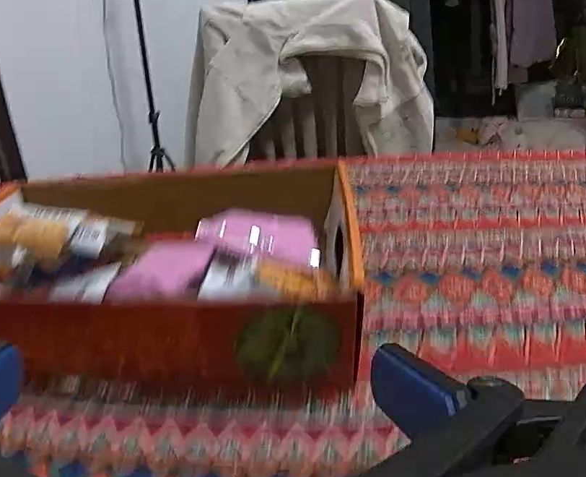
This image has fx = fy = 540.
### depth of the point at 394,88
117.3 centimetres.

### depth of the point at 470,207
54.4 centimetres.

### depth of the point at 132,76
178.1 centimetres.

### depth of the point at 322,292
27.6 centimetres.

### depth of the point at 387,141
121.8 centimetres.

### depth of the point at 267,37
115.4 centimetres.

